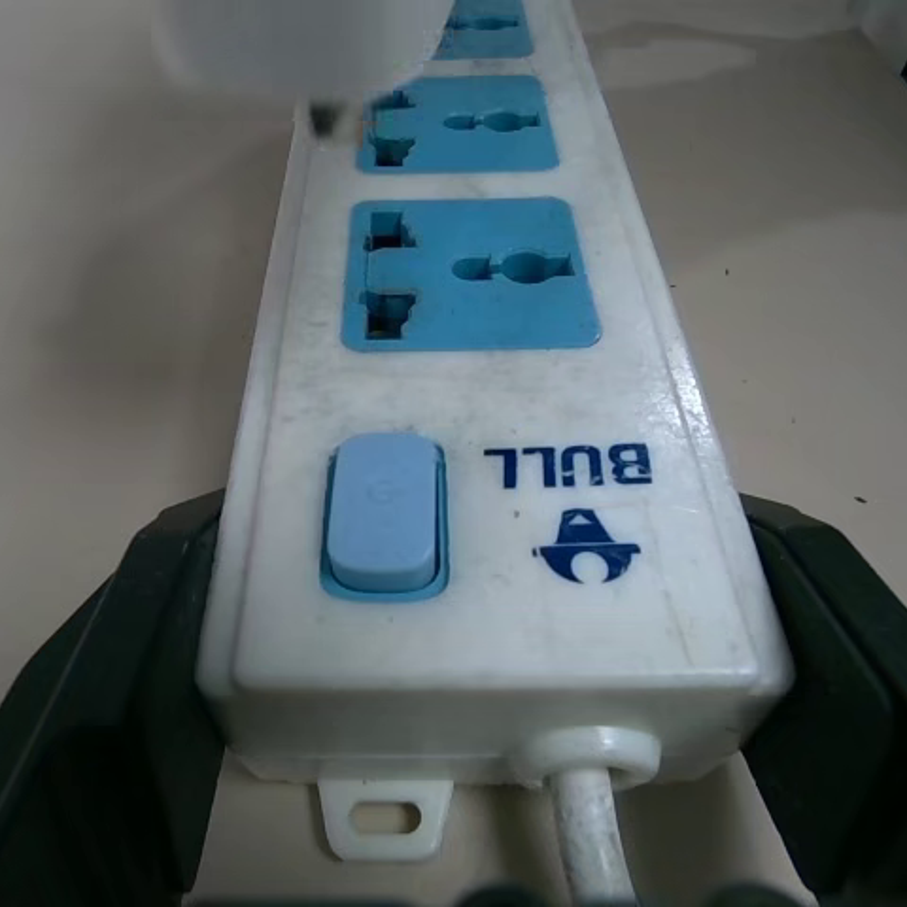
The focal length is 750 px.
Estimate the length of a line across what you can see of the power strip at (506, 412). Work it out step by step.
Actual size ≈ 5.9 cm
Edges: (225, 507), (687, 352)
Apparent size = sqrt((687 - 225)^2 + (507 - 352)^2) = 487 px
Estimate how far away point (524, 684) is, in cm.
6.9
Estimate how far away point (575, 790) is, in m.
0.074
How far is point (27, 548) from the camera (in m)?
0.116
